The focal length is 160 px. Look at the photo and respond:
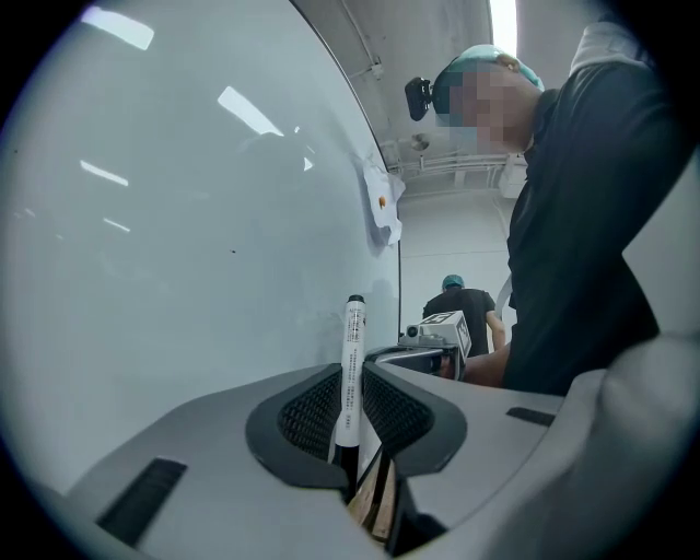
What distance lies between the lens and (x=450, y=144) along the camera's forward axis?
1502 mm

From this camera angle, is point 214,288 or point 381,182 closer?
point 214,288

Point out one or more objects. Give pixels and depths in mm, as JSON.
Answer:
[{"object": "whiteboard marker", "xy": [353, 339], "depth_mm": 112}]

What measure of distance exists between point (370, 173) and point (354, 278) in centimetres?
25.4

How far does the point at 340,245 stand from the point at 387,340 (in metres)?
0.303

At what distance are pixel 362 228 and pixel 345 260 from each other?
98 millimetres

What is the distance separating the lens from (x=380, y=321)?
34.8 cm

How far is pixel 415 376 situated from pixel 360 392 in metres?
0.040

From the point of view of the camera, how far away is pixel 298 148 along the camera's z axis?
0.135m

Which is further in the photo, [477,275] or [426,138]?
[477,275]

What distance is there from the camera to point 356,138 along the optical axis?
285 millimetres

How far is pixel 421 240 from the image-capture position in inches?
85.90

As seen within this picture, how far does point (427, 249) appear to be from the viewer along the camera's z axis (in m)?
2.111

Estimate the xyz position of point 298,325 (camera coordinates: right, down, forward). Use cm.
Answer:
(-4.4, 3.7, 13.3)

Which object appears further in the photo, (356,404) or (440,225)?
(440,225)

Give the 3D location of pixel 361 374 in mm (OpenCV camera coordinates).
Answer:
(7, 64, 104)

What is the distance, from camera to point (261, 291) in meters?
0.104

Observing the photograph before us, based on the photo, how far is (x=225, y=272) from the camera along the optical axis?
0.082m
